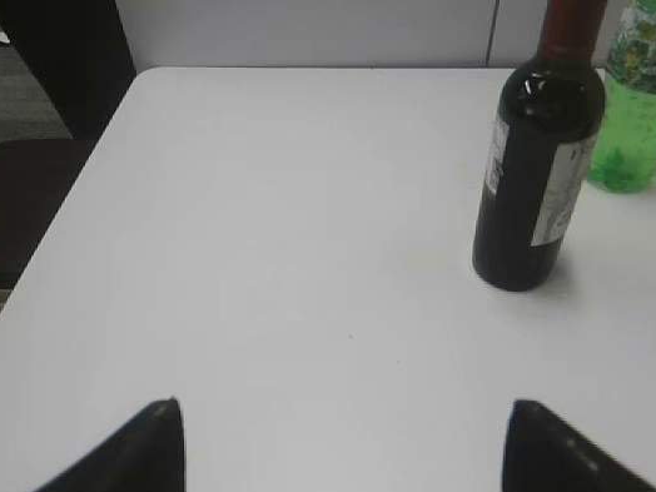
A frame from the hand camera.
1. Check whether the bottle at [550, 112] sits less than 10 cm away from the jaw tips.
No.
